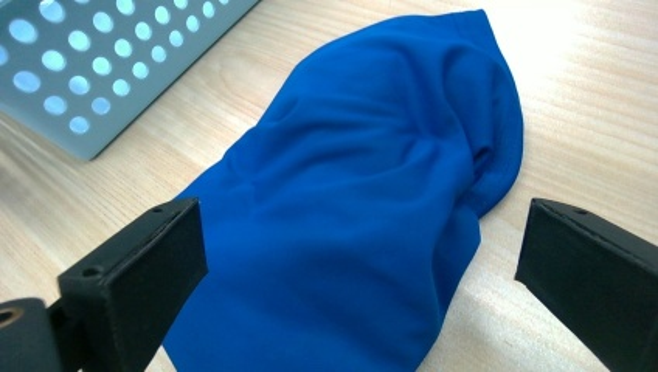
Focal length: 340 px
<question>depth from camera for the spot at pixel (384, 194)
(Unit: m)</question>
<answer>The spot at pixel (384, 194) sits about 0.123 meters away.</answer>
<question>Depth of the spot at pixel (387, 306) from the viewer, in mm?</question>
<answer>About 113 millimeters.</answer>
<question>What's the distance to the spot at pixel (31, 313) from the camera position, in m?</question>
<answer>Around 0.052 meters.</answer>
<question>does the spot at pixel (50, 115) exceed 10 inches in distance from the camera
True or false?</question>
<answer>false</answer>
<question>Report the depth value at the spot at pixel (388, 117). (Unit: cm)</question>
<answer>Maybe 14.3 centimeters.</answer>
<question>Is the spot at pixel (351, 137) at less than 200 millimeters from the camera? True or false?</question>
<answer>true</answer>
